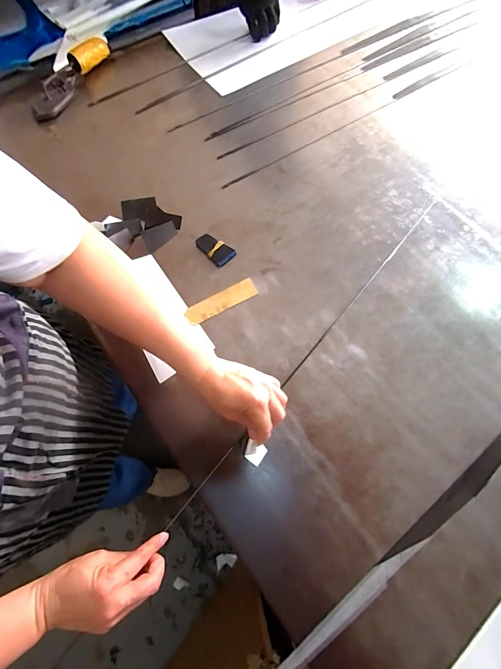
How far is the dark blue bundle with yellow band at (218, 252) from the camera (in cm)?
53.1
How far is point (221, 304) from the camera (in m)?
0.49
